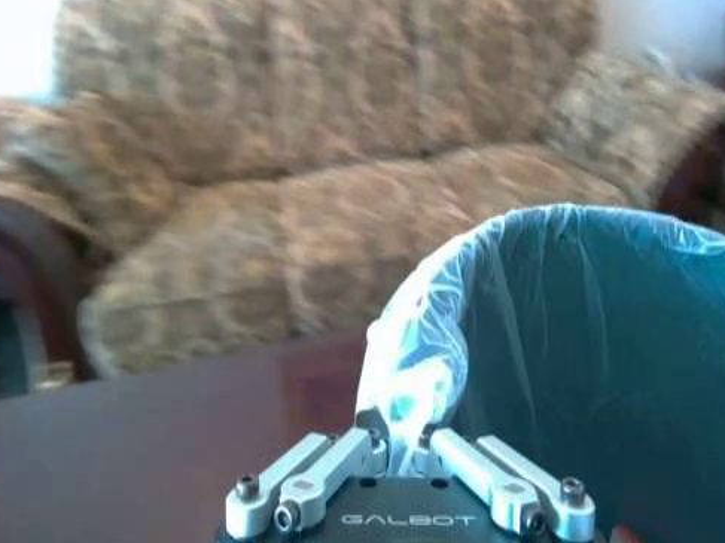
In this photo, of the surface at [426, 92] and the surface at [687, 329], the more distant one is the surface at [426, 92].
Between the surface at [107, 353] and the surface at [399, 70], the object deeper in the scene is the surface at [399, 70].
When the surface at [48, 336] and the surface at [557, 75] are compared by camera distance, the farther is the surface at [557, 75].
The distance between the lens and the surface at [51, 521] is 2.2 feet.
